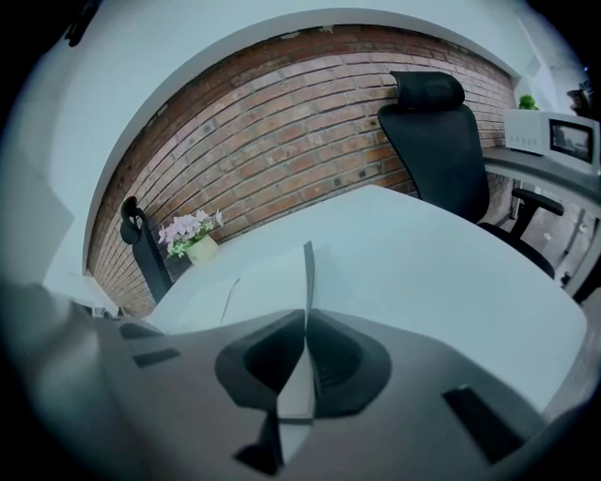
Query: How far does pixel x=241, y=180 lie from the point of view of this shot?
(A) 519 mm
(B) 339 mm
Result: (A) 519 mm
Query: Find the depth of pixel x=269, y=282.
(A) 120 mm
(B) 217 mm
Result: (B) 217 mm
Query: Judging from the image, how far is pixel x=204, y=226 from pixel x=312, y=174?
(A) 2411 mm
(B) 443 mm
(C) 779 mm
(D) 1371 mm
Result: (B) 443 mm
